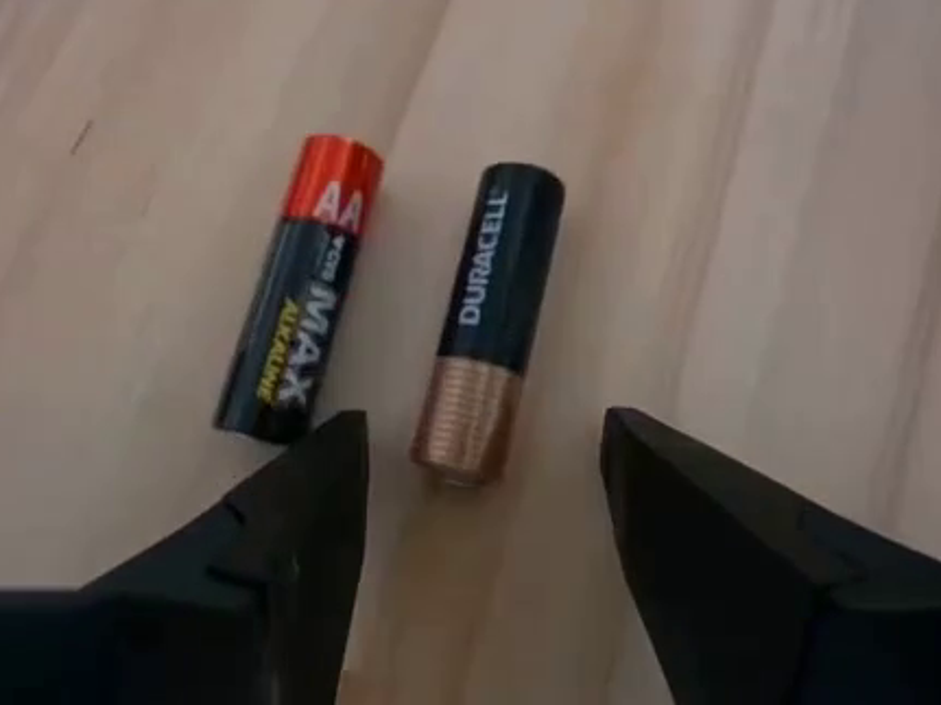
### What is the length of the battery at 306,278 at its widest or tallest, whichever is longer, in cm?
It's about 4.7 cm long.

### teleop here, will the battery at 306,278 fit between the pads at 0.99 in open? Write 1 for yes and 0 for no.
1

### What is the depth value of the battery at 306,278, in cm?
Close to 10.4 cm.

